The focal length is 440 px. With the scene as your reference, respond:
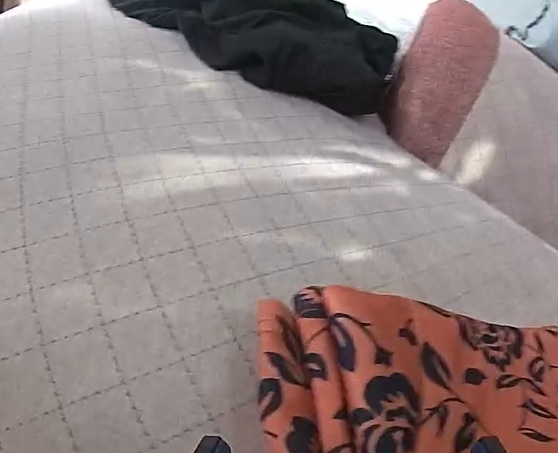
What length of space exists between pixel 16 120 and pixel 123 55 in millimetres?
160

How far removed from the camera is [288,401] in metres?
0.181

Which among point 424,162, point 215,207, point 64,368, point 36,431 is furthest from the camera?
point 424,162

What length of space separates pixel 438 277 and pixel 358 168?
14.1 cm

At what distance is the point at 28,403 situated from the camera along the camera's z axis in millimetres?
164

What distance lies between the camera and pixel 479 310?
0.348m

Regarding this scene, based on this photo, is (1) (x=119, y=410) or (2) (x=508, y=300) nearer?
(1) (x=119, y=410)

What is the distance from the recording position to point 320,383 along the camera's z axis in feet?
0.616

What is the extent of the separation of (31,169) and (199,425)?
0.688 feet

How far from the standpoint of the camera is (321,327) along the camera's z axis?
20.8 centimetres

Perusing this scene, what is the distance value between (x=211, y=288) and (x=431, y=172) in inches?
14.78

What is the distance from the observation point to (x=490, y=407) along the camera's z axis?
0.209 meters

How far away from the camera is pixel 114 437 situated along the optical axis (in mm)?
169

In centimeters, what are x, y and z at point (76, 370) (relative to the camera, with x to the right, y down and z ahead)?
(-9.8, 6.2, 18.6)

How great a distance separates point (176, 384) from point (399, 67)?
523 mm

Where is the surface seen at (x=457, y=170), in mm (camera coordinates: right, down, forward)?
(236, -84, 562)

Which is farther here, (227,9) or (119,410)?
(227,9)

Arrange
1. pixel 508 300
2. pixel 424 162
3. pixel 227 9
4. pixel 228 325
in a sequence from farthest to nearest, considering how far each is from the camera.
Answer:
pixel 424 162, pixel 227 9, pixel 508 300, pixel 228 325

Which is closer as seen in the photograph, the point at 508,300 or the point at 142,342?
the point at 142,342

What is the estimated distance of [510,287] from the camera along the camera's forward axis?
397 mm

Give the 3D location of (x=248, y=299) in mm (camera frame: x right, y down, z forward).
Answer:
(-18, 43, 260)

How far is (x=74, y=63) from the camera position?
390 mm

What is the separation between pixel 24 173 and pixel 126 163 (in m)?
0.077
